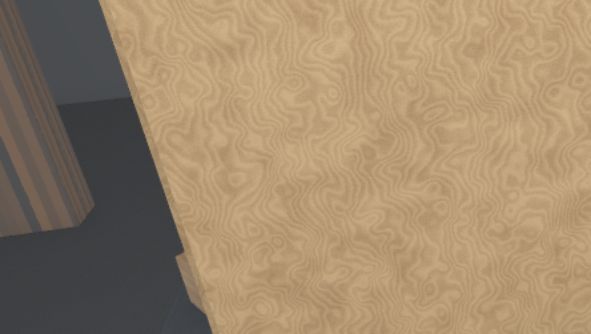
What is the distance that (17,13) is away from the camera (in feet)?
7.46

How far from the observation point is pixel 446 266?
319 mm

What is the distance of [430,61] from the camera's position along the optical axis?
0.919 ft

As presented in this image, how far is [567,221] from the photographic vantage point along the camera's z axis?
317 mm

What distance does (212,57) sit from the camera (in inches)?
10.59

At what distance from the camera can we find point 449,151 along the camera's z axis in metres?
0.30
